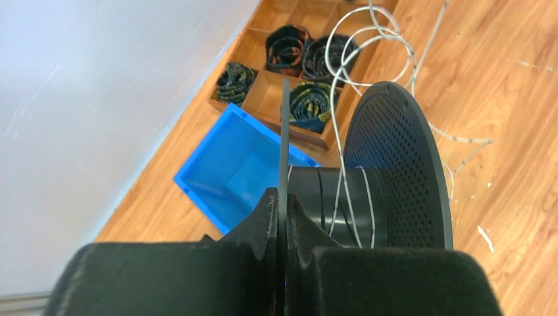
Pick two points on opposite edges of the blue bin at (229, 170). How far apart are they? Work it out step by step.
Real size ≈ 15.0 cm
Edges: (202, 211), (267, 127)
Apparent size = sqrt((267 - 202)^2 + (211 - 127)^2) = 106 px
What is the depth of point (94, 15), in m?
0.445
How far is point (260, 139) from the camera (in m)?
0.529
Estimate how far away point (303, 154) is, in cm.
37.1
